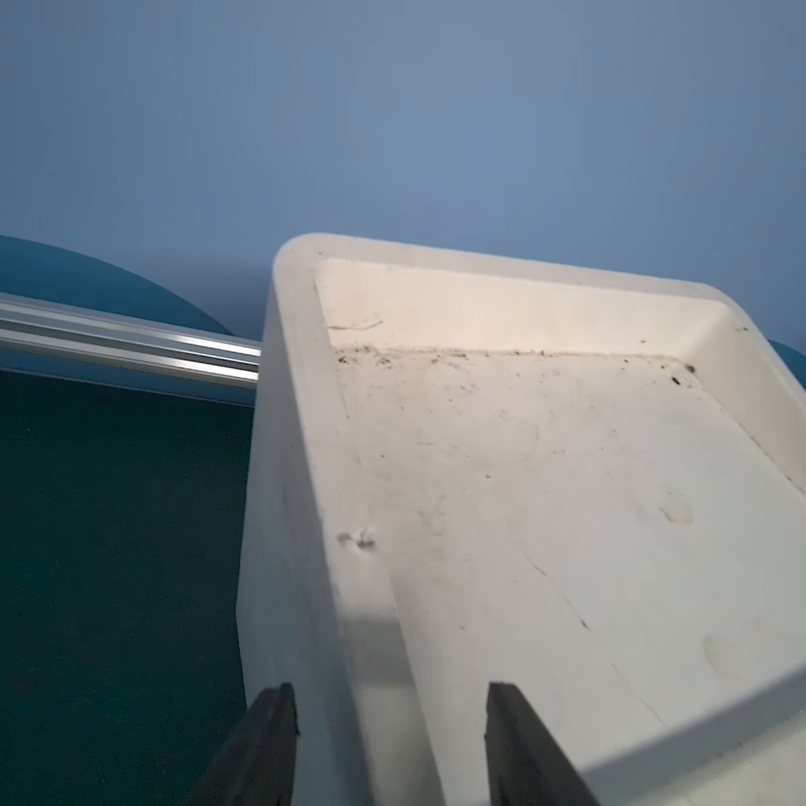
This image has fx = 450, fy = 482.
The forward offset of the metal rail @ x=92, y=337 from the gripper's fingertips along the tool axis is 0.286 m.
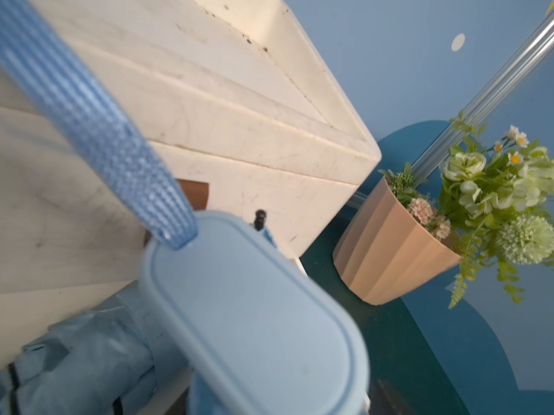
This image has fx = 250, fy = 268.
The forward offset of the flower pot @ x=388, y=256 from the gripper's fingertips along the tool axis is 0.289 m.
